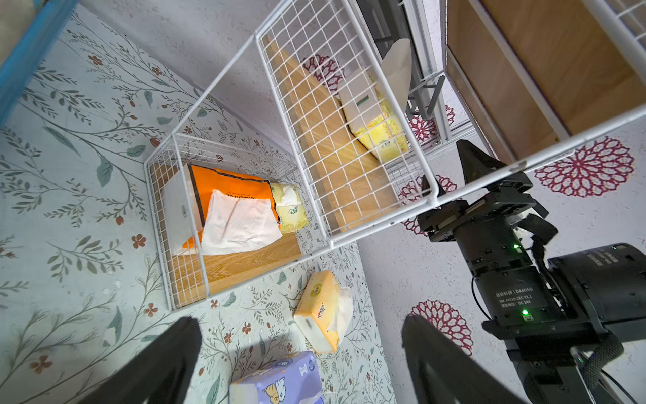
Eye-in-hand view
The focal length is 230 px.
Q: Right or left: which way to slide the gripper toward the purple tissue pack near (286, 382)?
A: Left.
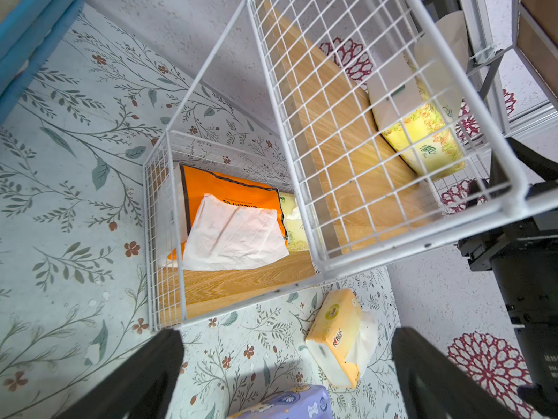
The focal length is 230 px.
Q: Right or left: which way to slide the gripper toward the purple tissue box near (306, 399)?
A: Right.
